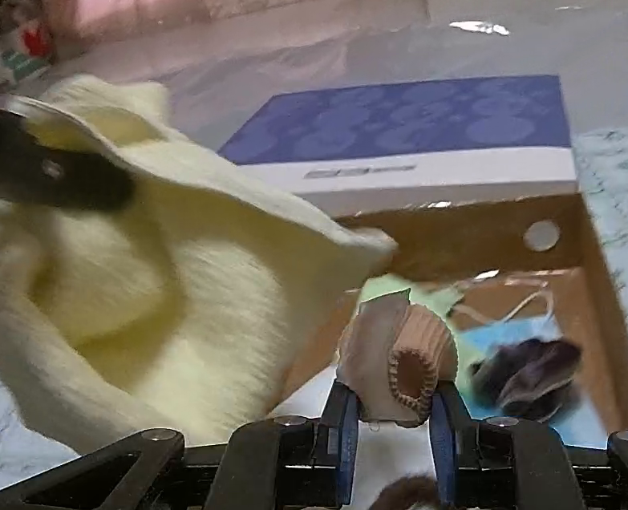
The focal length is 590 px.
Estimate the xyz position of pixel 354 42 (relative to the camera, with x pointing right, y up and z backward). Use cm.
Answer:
(7.3, 41.1, -111.6)

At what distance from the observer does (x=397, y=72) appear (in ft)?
2.96

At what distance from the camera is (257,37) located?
5.062 feet

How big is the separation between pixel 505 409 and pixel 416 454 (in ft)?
0.23

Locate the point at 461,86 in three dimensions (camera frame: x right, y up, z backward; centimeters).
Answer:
(16.2, 19.0, -64.1)

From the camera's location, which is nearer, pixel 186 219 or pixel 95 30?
pixel 186 219

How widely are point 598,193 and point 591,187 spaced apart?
1.3 centimetres

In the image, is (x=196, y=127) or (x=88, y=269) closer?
(x=88, y=269)

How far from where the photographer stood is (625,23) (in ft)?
3.16

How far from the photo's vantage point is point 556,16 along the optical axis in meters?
1.08

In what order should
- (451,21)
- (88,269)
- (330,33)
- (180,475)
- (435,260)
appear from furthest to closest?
(330,33) → (451,21) → (435,260) → (88,269) → (180,475)

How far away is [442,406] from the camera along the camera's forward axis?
11.5cm

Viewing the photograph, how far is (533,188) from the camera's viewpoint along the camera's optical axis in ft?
1.41

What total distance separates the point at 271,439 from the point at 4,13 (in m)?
2.27

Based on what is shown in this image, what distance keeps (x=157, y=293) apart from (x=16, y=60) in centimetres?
202.8

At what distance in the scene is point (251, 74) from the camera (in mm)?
1106

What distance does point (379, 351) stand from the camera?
129 millimetres
